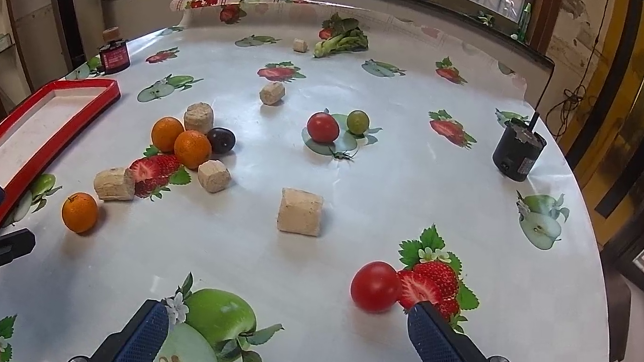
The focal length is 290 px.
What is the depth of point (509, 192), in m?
0.27
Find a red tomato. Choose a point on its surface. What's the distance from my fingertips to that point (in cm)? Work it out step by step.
Where the fingertips would meet: pixel (289, 299), depth ≈ 12.9 cm
Red tomato: pixel (376, 286), depth ≈ 16.4 cm
Forward = object depth - fingertip depth = 16.4 - 12.9 = 3.5 cm
Right of the fingertips ≈ 5.3 cm
Down from the fingertips ≈ 0.4 cm
Total distance = √(forward² + right² + down²) = √(3.5² + 5.3² + 0.4²) = 6.4 cm
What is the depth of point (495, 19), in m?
0.78
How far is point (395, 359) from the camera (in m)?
0.16
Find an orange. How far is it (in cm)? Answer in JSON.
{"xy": [80, 208], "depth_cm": 19.2}
